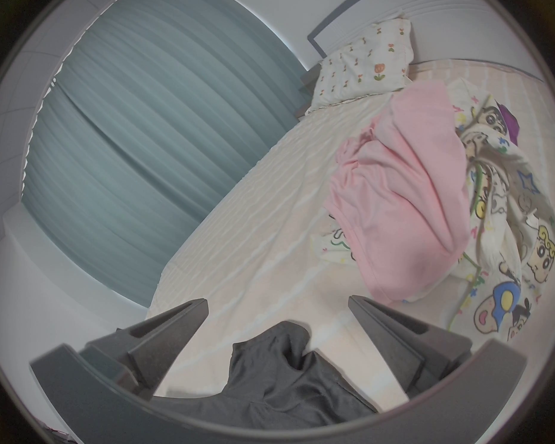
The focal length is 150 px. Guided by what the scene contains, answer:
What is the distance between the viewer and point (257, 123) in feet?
3.746

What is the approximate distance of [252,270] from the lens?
1.026 ft

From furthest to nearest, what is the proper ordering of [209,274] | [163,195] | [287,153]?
[163,195], [287,153], [209,274]

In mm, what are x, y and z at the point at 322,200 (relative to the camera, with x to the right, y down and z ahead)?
(89, -42, 295)

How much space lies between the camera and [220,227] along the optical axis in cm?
64.1

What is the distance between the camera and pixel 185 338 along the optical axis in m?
0.062

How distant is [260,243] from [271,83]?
54.27 inches

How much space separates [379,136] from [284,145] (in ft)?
2.367

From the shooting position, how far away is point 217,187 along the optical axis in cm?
128.0

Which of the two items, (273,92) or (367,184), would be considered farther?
(273,92)

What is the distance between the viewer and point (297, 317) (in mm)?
186

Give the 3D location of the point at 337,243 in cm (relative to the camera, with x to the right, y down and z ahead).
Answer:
(7.2, 2.5, 17.8)

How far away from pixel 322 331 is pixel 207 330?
0.873ft

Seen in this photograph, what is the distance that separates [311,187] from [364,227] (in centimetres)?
21.7

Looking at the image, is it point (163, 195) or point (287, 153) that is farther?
point (163, 195)

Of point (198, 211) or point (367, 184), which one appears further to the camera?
point (198, 211)

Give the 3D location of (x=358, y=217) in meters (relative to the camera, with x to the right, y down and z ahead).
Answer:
(0.091, -0.005, 0.162)

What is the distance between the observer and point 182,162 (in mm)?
1097

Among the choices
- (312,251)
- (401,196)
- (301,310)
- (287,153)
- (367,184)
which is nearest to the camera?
(401,196)

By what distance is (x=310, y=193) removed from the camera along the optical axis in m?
0.339

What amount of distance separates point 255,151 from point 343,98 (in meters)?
0.824

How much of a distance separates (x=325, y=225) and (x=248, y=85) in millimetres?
1352

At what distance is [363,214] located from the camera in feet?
0.508
